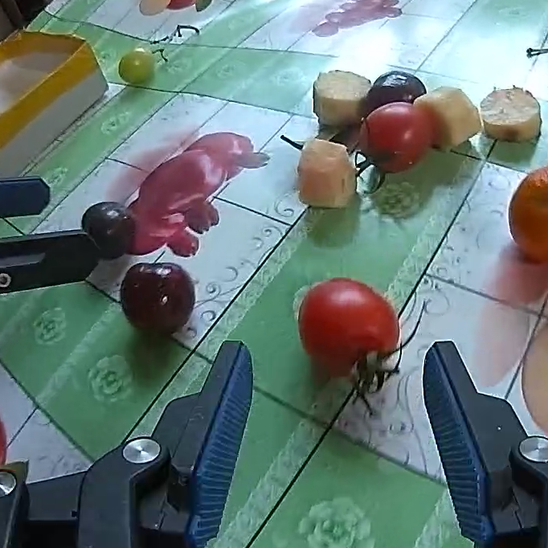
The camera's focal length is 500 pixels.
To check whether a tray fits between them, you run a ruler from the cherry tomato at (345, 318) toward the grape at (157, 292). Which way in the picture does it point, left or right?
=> left
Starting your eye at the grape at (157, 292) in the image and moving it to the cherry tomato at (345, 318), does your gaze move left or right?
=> right
